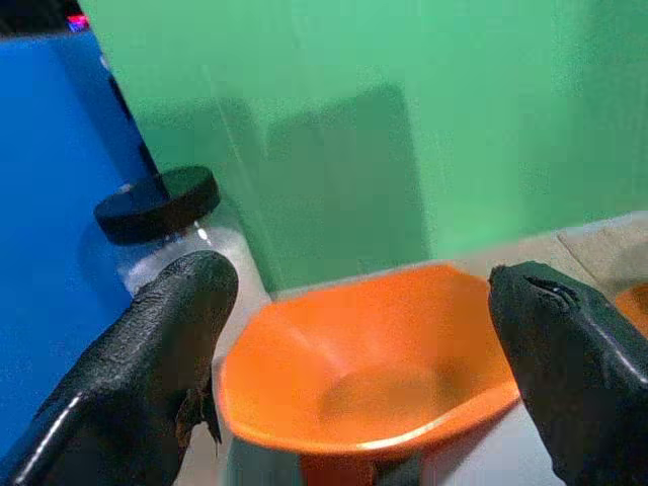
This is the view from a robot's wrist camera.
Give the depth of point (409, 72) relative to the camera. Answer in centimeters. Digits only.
34.0

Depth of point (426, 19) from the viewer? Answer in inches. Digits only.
12.6

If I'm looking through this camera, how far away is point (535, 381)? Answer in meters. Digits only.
0.082

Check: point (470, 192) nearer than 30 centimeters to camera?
Nope

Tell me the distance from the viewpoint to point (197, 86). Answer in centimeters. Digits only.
34.2

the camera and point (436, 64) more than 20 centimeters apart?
Yep

